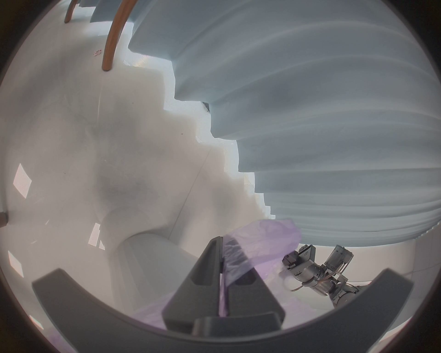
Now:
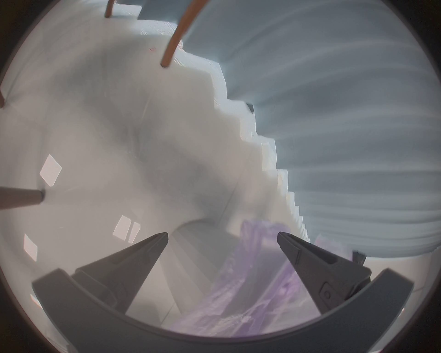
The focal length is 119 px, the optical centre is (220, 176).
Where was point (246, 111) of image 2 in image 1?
[203, 110]
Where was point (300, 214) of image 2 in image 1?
[271, 212]
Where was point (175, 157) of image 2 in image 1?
[113, 169]
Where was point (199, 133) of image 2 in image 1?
[141, 140]
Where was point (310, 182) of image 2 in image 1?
[277, 183]
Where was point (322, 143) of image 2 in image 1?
[286, 142]
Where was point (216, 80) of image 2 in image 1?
[167, 78]
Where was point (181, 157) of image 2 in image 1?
[120, 169]
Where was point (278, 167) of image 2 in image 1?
[240, 170]
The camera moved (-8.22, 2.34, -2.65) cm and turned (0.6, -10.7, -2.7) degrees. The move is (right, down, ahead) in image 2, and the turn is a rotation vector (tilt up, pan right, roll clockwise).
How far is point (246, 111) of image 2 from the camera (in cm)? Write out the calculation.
Match in image 1: (203, 110)
Lens distortion: too large to triangulate
Depth ≈ 44.9 cm
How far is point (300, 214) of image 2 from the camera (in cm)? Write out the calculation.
Match in image 1: (271, 212)
Lens distortion: too large to triangulate
Depth ≈ 82.7 cm
